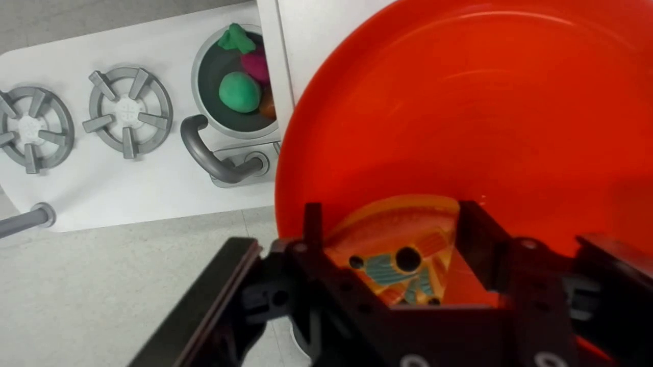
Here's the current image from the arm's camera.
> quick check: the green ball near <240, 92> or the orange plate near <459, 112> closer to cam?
The orange plate.
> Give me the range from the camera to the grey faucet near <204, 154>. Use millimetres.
417mm.
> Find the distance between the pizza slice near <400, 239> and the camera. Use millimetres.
168mm.
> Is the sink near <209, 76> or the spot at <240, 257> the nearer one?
The spot at <240, 257>.
